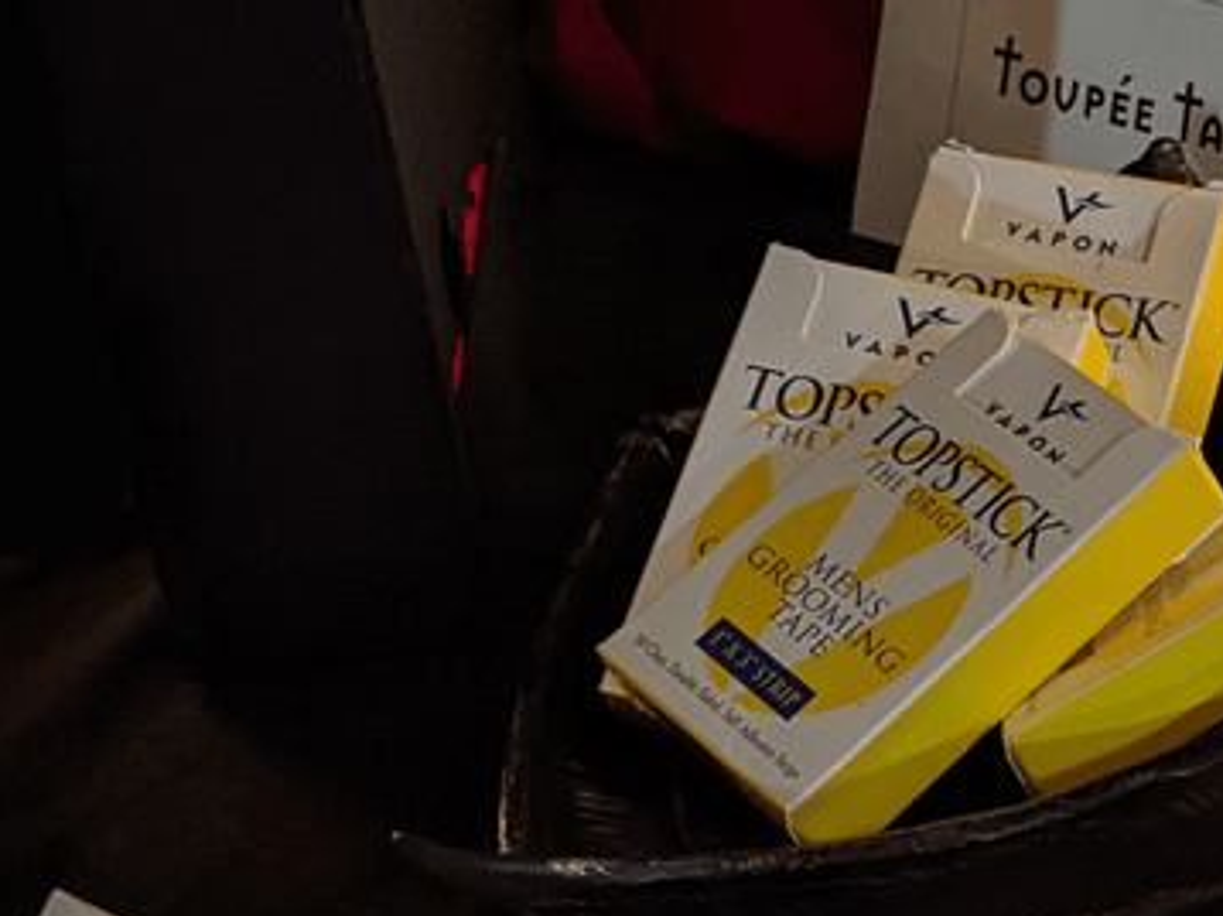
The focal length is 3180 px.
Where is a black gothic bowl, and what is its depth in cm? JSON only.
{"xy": [982, 842], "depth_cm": 44.4}
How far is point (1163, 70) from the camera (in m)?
0.61
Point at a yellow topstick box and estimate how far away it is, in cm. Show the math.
Pixel: (917, 579)
Edge pixels: (698, 743), (1135, 415)
Size in the image = sqrt((1135 - 698)**2 + (743 - 415)**2) = 546 px
True size ~ 8.3 cm
Distance from the camera = focal length * true size / size in the image = 3180 * 8.3 / 546 = 48.3 cm
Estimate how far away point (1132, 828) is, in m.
0.46
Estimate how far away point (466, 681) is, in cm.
58.7
